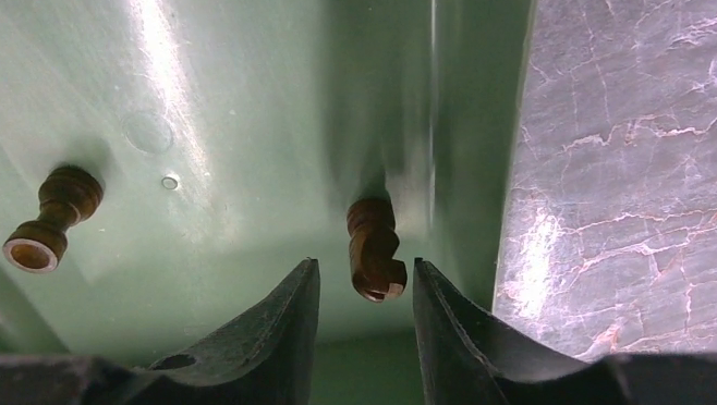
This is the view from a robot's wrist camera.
(1) the surface at (593, 303) further than 6 in from cam
Options: Yes | No
Solution: Yes
(2) the surface at (96, 281) further than 14 in from cam
Options: Yes | No
Solution: No
(3) the surface at (408, 184) further than 8.2 in from cam
Options: No | Yes
Solution: No
(4) the surface at (198, 4) further than 10 in from cam
Options: No | Yes
Solution: No
(5) the surface at (232, 5) further than 10 in from cam
Options: Yes | No
Solution: No
(6) the surface at (317, 367) further than 4 in from cam
Options: Yes | No
Solution: Yes
